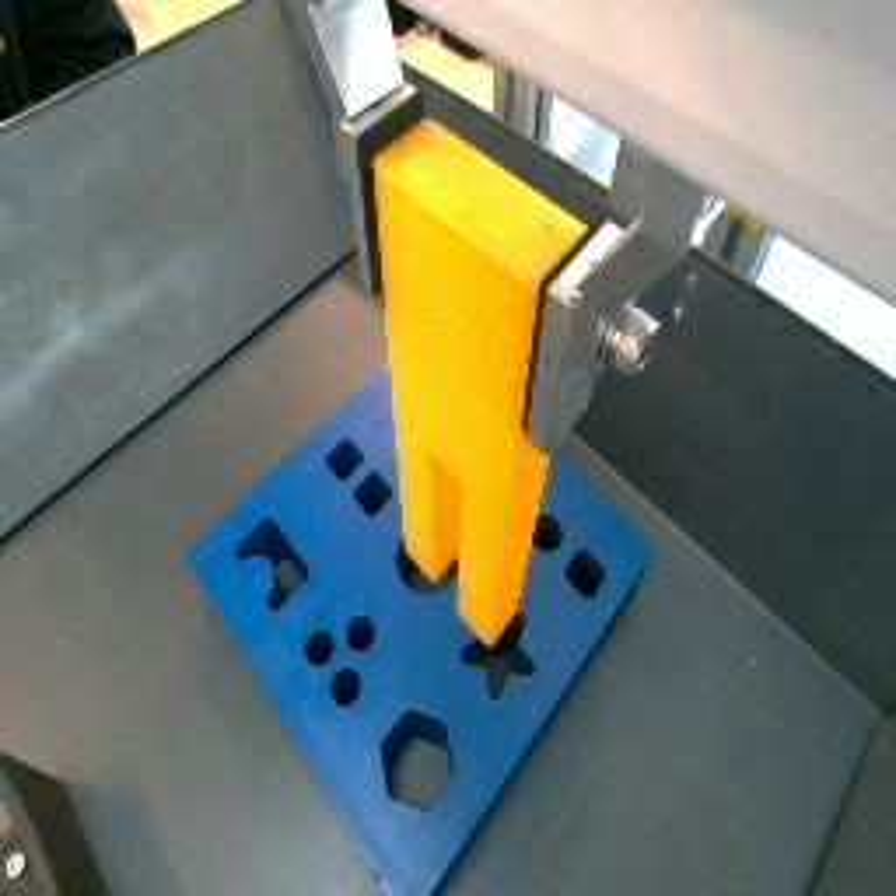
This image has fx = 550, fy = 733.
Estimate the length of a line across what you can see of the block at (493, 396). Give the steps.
True size ≈ 14.1 cm
Opposite edges: (474, 148), (511, 616)
Size in the image = sqrt((511 - 474)^2 + (616 - 148)^2) = 469 px
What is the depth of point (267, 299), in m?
0.52
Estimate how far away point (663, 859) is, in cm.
32.4
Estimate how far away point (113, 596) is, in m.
0.41
